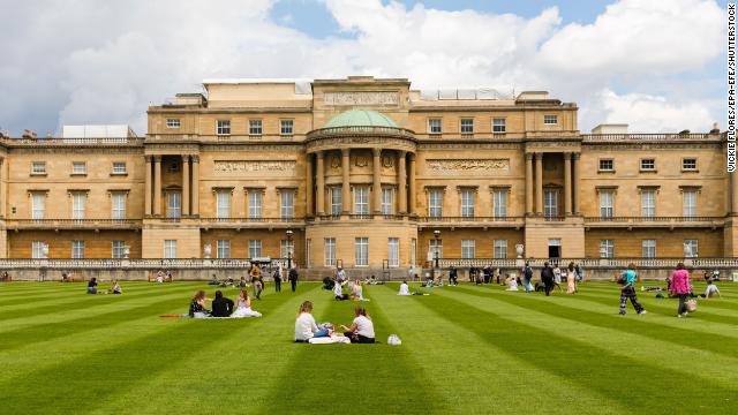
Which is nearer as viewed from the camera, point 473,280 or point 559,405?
point 559,405

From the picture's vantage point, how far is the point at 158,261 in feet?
258

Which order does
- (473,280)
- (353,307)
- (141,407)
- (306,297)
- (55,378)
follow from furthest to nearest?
(473,280) > (306,297) > (353,307) > (55,378) > (141,407)

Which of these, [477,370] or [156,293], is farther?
[156,293]

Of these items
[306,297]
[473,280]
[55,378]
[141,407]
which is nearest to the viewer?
[141,407]

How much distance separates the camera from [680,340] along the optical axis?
22781mm

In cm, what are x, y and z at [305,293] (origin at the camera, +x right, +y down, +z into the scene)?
(-361, 484, 4909)

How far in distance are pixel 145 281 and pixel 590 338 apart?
5512 centimetres

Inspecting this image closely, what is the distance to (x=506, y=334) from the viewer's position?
2431 centimetres

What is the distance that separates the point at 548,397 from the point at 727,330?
1315 cm

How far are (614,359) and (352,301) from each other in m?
22.3

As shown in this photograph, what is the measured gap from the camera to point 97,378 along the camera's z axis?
54.0 feet

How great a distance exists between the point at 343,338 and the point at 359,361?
347cm

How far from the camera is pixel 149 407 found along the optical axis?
1390cm

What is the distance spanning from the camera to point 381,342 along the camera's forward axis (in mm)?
22625

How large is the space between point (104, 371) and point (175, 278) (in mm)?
59411

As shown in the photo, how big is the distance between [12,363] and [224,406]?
6644 millimetres

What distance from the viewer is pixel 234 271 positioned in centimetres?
7350

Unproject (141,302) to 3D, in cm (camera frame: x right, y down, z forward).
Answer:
(-1020, 426, 3903)

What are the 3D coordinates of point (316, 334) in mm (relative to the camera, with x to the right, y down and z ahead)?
(-1354, 3287, 22484)

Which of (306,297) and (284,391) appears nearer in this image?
(284,391)

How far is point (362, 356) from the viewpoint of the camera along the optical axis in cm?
1991

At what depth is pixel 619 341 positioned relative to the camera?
74.0ft
